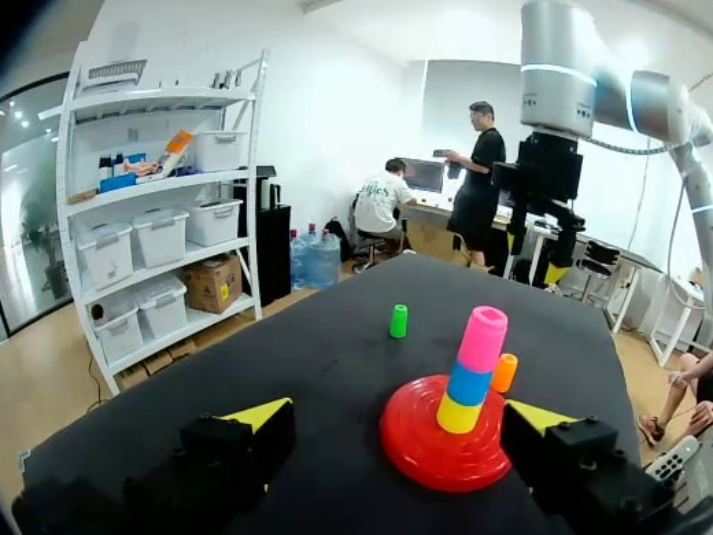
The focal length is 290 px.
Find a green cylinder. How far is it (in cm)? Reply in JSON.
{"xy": [401, 312], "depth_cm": 49.2}
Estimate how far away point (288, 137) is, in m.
2.050
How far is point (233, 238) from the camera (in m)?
1.453
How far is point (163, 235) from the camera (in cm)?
100.4
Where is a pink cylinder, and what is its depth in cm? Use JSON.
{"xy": [488, 323], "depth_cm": 24.1}
